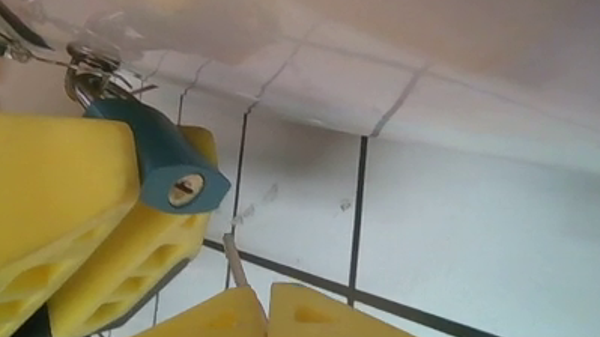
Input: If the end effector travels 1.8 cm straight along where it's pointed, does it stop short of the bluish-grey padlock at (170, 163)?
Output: Yep.
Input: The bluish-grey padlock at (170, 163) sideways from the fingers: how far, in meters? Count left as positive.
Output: 0.019
